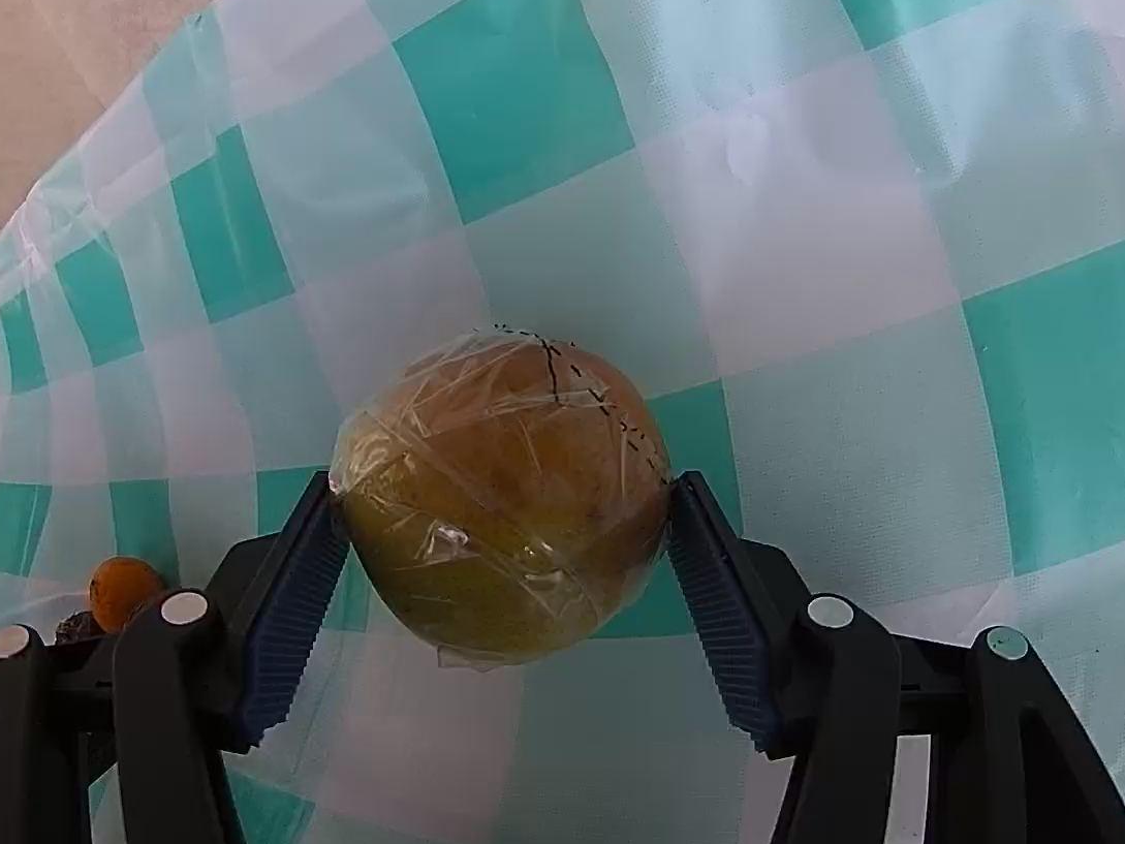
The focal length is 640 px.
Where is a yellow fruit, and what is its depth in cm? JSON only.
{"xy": [501, 482], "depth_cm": 10.4}
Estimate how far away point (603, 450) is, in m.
0.109
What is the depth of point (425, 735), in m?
0.143
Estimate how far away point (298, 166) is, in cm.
18.0
